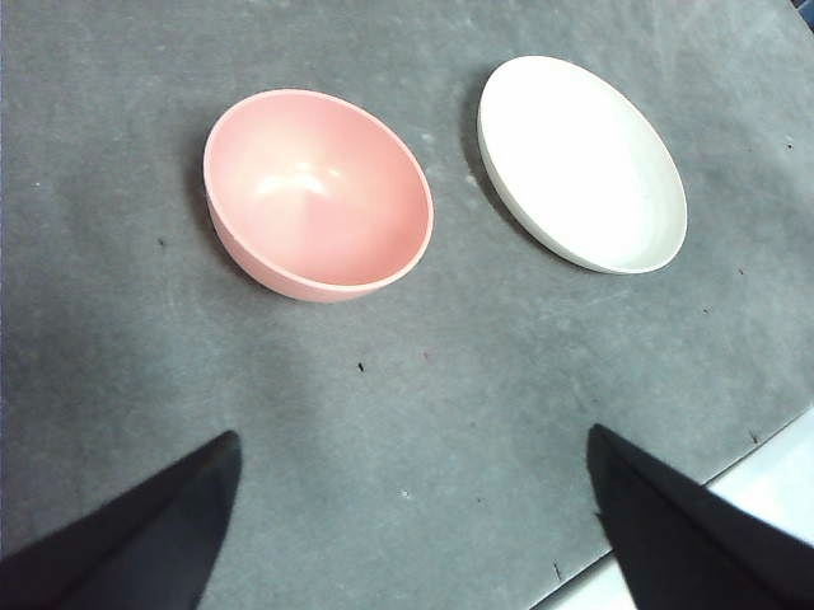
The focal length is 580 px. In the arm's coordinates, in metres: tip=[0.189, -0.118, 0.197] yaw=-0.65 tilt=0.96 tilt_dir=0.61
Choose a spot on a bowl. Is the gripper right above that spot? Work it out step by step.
Bowl: pixel (318, 195)
Spot straight below the gripper: (266, 554)
Gap right in the picture ≈ 0.001 m
Gap up in the picture ≈ 0.198 m
Picture right, in the arm's axes = (cos(yaw), sin(yaw)) = (cos(-0.65), sin(-0.65)) = (0.796, -0.605)
Picture up, in the arm's axes = (-sin(yaw), cos(yaw)) = (0.605, 0.796)
Move = gap right × picture right + gap up × picture up = 0.001 × (0.796, -0.605) + 0.198 × (0.605, 0.796) = (0.121, 0.157) m
New position = tip + move = (0.189, -0.118) + (0.121, 0.157) = (0.310, 0.039) m
Distance to move = √(0.121² + 0.157²) = 0.198 m
Lined up (within 0.02 m)? 0.198 ≥ 0.02, so no
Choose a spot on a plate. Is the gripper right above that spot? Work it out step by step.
Plate: pixel (581, 163)
Spot straight below the gripper: (266, 554)
Gap right in the picture ≈ 0.219 m
Gap up in the picture ≈ 0.313 m
Picture right, in the arm's axes = (cos(yaw), sin(yaw)) = (cos(-0.65), sin(-0.65)) = (0.796, -0.605)
Picture up, in the arm's axes = (-sin(yaw), cos(yaw)) = (0.605, 0.796)
Move = gap right × picture right + gap up × picture up = 0.219 × (0.796, -0.605) + 0.313 × (0.605, 0.796) = (0.364, 0.117) m
New position = tip + move = (0.189, -0.118) + (0.364, 0.117) = (0.553, -0.001) m
Distance to move = √(0.364² + 0.117²) = 0.382 m
Lined up (within 0.02 m)? 0.382 ≥ 0.02, so no
